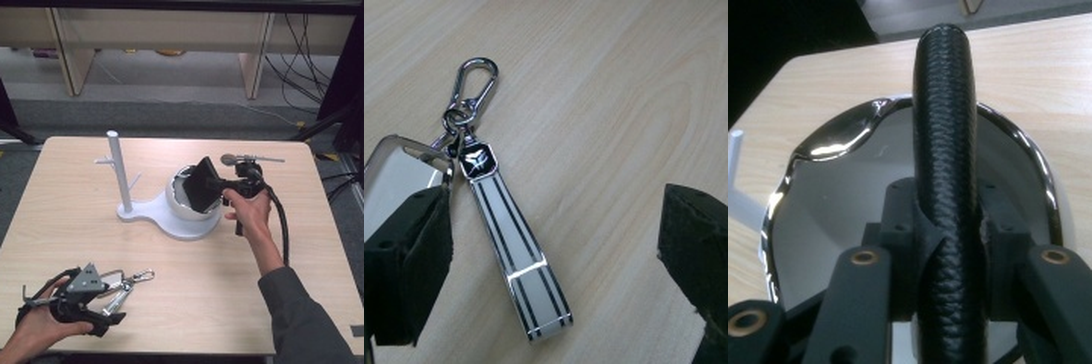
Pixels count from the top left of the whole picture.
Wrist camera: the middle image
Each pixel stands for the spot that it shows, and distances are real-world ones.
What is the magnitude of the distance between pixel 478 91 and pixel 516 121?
28 mm

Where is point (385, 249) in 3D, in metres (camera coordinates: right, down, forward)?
(-0.032, 0.013, 0.064)

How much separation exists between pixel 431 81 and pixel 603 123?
9.5 centimetres

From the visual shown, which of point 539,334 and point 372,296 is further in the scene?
point 539,334

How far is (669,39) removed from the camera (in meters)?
0.207

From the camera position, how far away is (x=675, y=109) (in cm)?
18.5

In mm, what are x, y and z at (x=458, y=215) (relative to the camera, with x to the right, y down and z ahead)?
(-40, 15, 147)

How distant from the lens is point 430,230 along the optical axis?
3.16 inches

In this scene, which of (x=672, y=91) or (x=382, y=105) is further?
(x=672, y=91)

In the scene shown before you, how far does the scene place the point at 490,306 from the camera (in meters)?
0.134

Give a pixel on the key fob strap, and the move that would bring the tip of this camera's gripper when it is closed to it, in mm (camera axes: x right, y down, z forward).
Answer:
[516,251], offset (-16, 20, 15)

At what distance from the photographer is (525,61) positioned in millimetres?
187

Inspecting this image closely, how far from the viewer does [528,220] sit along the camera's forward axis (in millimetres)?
150

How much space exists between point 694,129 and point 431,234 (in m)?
0.153

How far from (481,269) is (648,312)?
0.239 feet

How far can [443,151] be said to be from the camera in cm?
15.8

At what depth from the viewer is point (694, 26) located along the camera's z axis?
21.5cm

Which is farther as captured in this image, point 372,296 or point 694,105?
point 694,105
